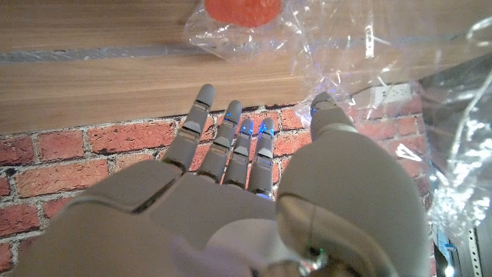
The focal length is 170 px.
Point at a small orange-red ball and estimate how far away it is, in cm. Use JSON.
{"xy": [241, 10], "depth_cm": 14.6}
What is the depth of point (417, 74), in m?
0.439
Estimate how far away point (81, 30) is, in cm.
14.1
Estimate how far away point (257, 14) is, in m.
0.153
